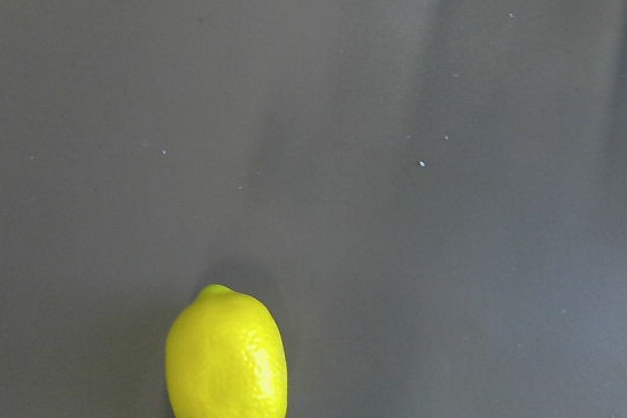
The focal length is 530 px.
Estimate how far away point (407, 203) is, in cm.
33.5
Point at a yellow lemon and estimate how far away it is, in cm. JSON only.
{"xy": [225, 361], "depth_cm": 26.7}
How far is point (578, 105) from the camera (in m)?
0.344
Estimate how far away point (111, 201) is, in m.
0.343
